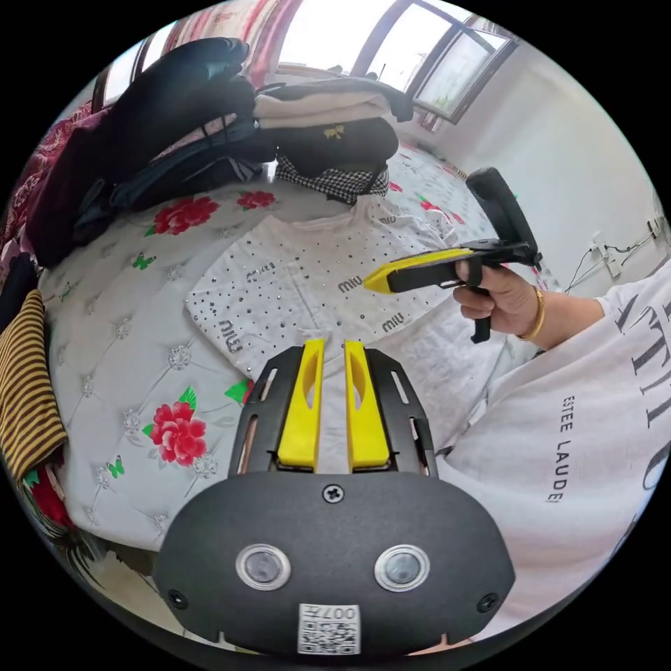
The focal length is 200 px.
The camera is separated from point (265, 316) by 0.259m.
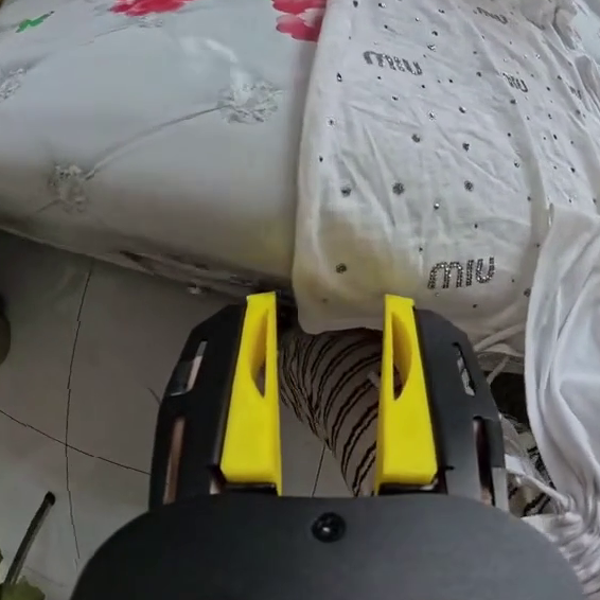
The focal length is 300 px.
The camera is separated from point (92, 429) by 0.814m.
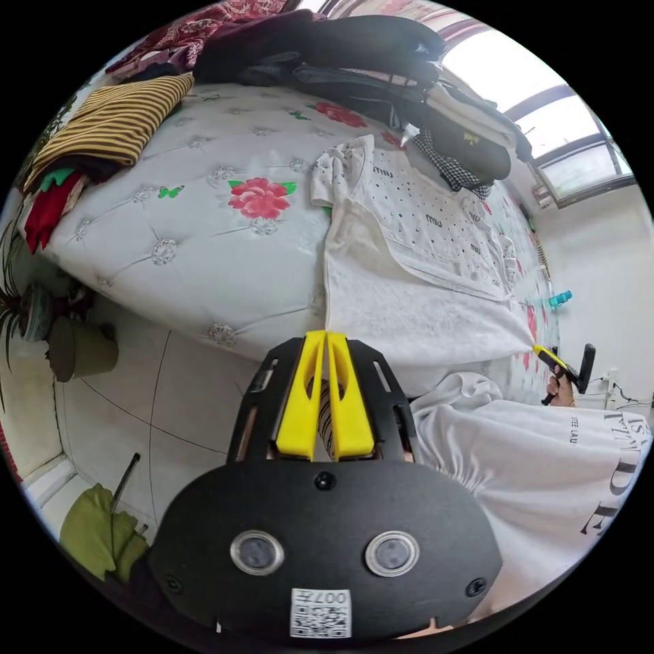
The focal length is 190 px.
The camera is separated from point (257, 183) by 0.207m.
